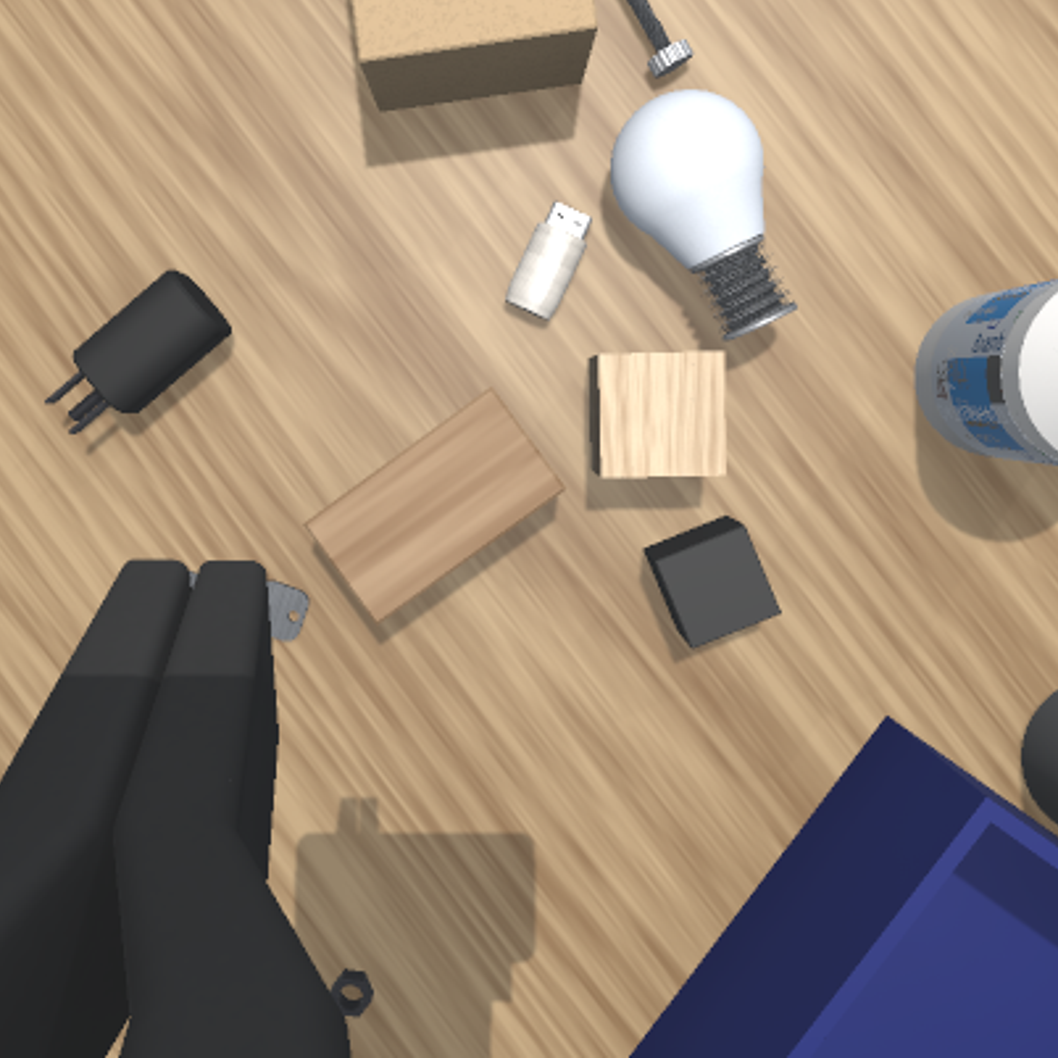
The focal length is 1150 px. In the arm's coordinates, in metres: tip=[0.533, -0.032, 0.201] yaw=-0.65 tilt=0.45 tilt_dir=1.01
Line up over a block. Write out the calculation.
Block: at (435, 506)
Going straight down, the gripper lands at: (420, 459)
Error right in the picture ≈ 0.005 m
Error up in the picture ≈ -0.015 m
Picture right, in the arm's axes = (cos(yaw), sin(yaw)) = (cos(-0.65), sin(-0.65)) = (0.796, -0.605)
Picture up, in the arm's axes = (-sin(yaw), cos(yaw)) = (0.605, 0.796)
Move = error right × picture right + error up × picture up = 0.005 × (0.796, -0.605) + (-0.015) × (0.605, 0.796) = (-0.005, -0.015) m
Goal = tip + move = (0.533, -0.032) + (-0.005, -0.015) = (0.528, -0.047) m
Length of the move = √((-0.005)² + (-0.015)²) = 0.016 m
Lined up before the move (within 0.02 m)? 0.016 < 0.02, so yes
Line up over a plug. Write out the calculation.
Plug: at (548, 261)
Going straight down, the gripper lands at: (420, 459)
Error right in the picture ≈ 0.041 m
Error up in the picture ≈ 0.064 m
Picture right, in the arm's axes = (cos(yaw), sin(yaw)) = (cos(-0.65), sin(-0.65)) = (0.796, -0.605)
Picture up, in the arm's axes = (-sin(yaw), cos(yaw)) = (0.605, 0.796)
Move = error right × picture right + error up × picture up = 0.041 × (0.796, -0.605) + 0.064 × (0.605, 0.796) = (0.071, 0.026) m
Goal = tip + move = (0.533, -0.032) + (0.071, 0.026) = (0.604, -0.006) m
Length of the move = √(0.071² + 0.026²) = 0.076 m
Lined up before the move (within 0.02 m)? 0.076 ≥ 0.02, so no
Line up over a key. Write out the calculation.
Key: at (282, 606)
Going straight down, the gripper lands at: (420, 459)
Error right in the picture ≈ -0.050 m
Error up in the picture ≈ -0.055 m
Picture right, in the arm's axes = (cos(yaw), sin(yaw)) = (cos(-0.65), sin(-0.65)) = (0.796, -0.605)
Picture up, in the arm's axes = (-sin(yaw), cos(yaw)) = (0.605, 0.796)
Move = error right × picture right + error up × picture up = -0.050 × (0.796, -0.605) + (-0.055) × (0.605, 0.796) = (-0.073, -0.014) m
Goal = tip + move = (0.533, -0.032) + (-0.073, -0.014) = (0.460, -0.046) m
Length of the move = √((-0.073)² + (-0.014)²) = 0.074 m
Lined up before the move (within 0.02 m)? 0.074 ≥ 0.02, so no
